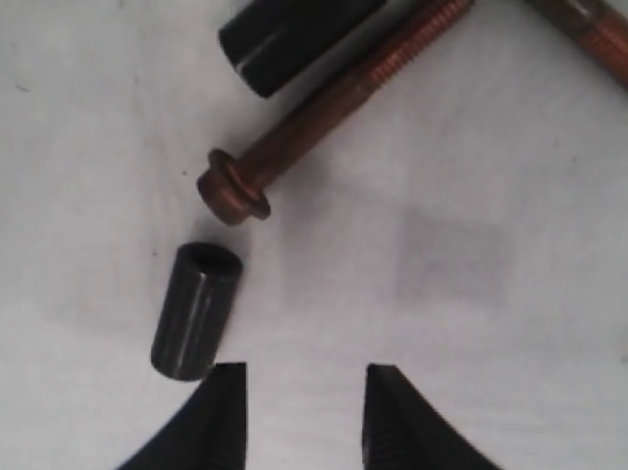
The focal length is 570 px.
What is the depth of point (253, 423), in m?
0.180
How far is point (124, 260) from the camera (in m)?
0.170
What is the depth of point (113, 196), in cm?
16.4
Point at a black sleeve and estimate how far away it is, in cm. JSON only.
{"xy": [197, 309], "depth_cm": 15.1}
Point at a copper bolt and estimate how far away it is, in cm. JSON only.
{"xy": [323, 110], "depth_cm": 13.1}
